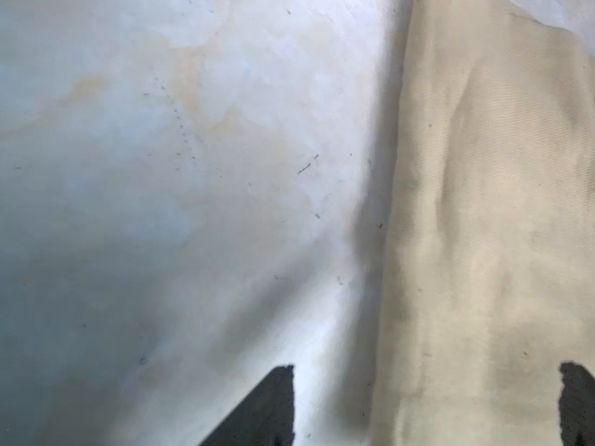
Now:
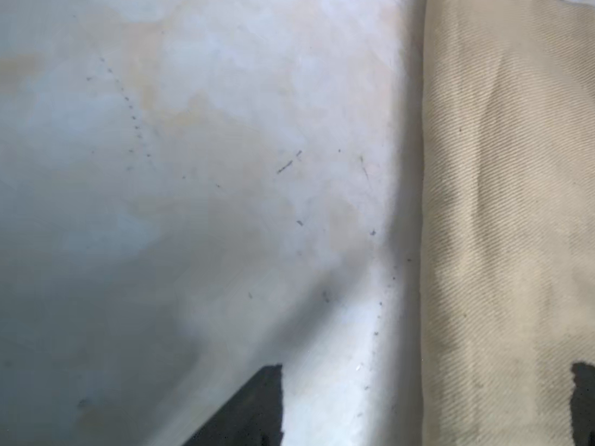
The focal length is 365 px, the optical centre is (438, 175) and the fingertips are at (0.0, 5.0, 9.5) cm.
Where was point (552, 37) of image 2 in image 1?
[526, 53]
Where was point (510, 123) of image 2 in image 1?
[478, 123]
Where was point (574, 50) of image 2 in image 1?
[545, 66]
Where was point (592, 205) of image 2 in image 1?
[557, 207]
